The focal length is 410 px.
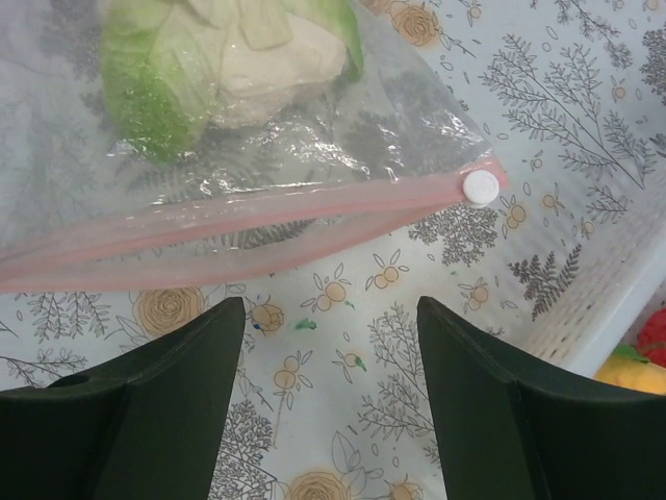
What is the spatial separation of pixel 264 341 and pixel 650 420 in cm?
21.9

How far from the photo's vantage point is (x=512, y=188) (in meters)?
0.27

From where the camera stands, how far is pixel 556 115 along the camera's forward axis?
10.92 inches

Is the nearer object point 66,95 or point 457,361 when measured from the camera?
point 457,361

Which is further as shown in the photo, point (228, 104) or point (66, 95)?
point (66, 95)

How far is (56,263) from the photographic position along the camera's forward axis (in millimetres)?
232

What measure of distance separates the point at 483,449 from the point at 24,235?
0.26m

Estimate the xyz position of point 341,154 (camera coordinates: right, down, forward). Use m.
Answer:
(0.005, -0.062, 0.253)

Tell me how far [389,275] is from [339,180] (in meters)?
0.07

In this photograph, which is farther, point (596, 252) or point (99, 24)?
point (596, 252)

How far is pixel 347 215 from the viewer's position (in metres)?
0.25

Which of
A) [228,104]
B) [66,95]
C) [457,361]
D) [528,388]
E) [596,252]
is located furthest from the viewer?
[596,252]

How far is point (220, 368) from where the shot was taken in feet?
0.39

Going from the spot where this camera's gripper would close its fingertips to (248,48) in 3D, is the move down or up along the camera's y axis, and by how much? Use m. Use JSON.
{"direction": "up", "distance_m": 0.106}

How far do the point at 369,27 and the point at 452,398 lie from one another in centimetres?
24.3

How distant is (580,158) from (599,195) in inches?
1.12

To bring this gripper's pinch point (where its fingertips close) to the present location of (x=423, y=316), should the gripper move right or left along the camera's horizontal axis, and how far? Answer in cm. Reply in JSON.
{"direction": "right", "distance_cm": 3.2}

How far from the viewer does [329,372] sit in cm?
25.0

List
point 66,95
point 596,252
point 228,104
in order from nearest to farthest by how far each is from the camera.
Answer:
1. point 228,104
2. point 66,95
3. point 596,252

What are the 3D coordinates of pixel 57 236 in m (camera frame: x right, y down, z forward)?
(-0.159, -0.010, 0.233)

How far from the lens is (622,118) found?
283mm

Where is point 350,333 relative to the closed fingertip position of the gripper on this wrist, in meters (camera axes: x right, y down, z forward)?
(0.012, 0.030, 0.103)

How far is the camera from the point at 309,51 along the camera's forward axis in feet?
0.60

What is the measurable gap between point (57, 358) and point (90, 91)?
158mm

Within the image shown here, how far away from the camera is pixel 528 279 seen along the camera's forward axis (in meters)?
0.27

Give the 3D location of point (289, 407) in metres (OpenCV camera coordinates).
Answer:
(-0.026, 0.092, 0.246)

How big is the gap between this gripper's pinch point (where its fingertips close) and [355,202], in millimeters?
109
